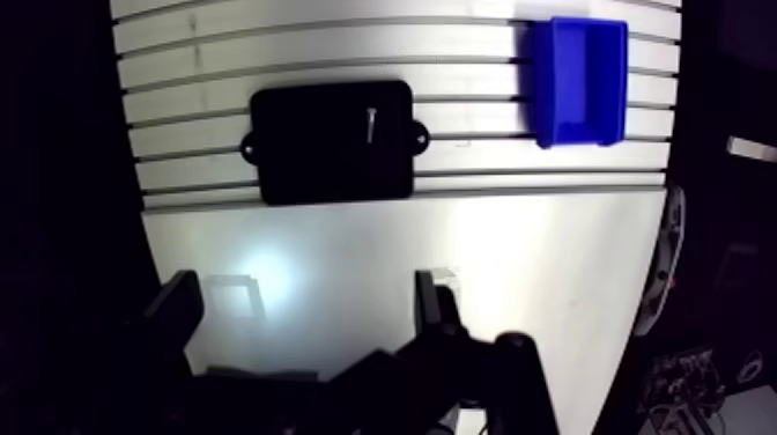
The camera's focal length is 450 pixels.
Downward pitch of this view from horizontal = 68 degrees
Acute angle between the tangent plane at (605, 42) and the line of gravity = 5 degrees
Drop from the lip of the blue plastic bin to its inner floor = 7.3 cm
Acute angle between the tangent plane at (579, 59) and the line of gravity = 88 degrees
